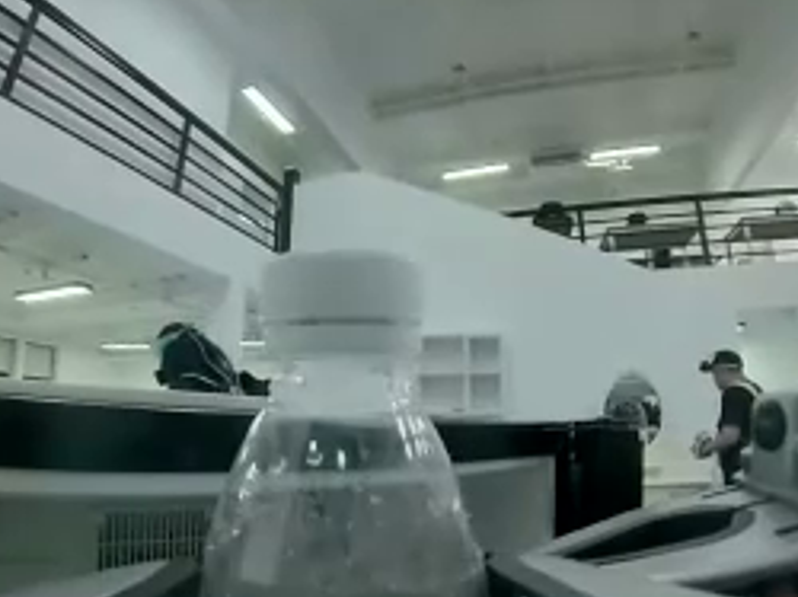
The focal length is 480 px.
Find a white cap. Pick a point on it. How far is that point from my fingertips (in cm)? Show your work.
Where the fingertips would meet: pixel (377, 545), depth ≈ 11.0 cm
White cap: pixel (317, 301), depth ≈ 10.0 cm
Forward = object depth - fingertip depth = 10.0 - 11.0 = -1.0 cm
Right of the fingertips ≈ -1.4 cm
Down from the fingertips ≈ -5.8 cm
Total distance = sqrt(forward^2 + right^2 + down^2) = sqrt((-1.0)^2 + (-1.4)^2 + (-5.8)^2) = 6.0 cm
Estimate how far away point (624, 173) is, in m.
7.540
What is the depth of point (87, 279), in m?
4.210
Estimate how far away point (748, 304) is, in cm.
420.1
